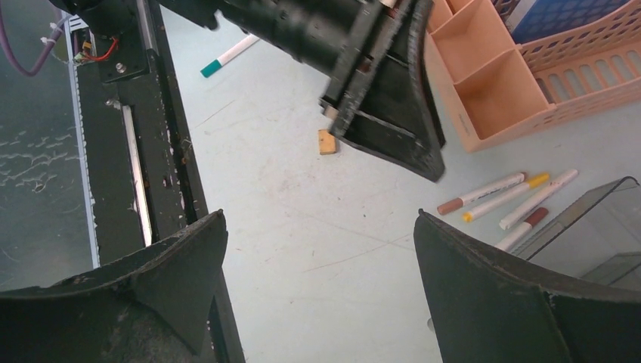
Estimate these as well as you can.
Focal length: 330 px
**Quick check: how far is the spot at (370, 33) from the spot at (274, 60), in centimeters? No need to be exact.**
31 centimeters

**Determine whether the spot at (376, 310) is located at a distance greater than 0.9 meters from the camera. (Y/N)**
N

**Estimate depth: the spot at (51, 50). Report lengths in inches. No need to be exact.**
20 inches

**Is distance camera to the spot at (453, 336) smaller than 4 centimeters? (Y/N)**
N

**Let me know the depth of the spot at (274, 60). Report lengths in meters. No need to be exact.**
0.48 meters

